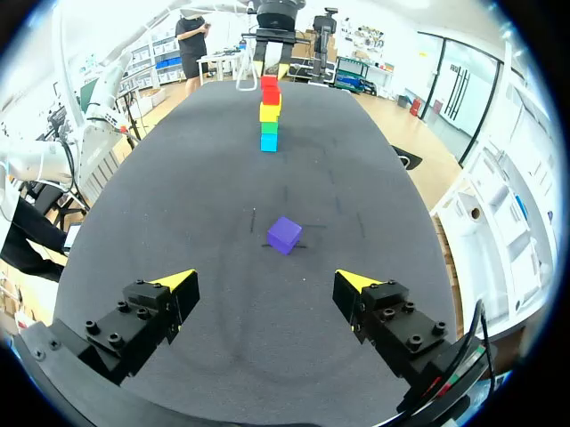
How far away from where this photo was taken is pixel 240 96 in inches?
22.25

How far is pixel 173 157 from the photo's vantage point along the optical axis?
34.7 centimetres

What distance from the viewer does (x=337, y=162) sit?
34.9 cm

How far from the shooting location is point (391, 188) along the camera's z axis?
0.312 metres

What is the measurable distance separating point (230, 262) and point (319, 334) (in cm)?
13.6

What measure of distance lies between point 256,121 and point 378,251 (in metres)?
0.398

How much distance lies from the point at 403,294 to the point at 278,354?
0.518 ft

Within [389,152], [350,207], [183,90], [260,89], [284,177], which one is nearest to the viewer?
[350,207]

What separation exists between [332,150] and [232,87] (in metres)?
0.541

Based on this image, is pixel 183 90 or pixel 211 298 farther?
pixel 183 90

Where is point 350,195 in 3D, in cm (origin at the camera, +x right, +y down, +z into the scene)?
(12.7, -2.1, 29.6)

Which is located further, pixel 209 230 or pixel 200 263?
pixel 209 230

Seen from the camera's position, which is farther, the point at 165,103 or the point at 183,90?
the point at 183,90

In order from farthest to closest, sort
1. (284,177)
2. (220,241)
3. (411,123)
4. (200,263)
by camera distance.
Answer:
(411,123)
(284,177)
(220,241)
(200,263)

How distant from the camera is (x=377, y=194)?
301mm

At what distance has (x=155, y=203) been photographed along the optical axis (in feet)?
0.892

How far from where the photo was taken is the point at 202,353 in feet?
0.484

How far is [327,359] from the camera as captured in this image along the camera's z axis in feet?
0.487

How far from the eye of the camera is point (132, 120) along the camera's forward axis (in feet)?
3.884

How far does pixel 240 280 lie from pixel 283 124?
1.243ft

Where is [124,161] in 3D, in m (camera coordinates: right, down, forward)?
(-0.372, -0.116, 0.348)

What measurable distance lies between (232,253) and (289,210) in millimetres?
102

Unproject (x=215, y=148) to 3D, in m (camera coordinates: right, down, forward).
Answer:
(-0.123, -0.125, 0.367)
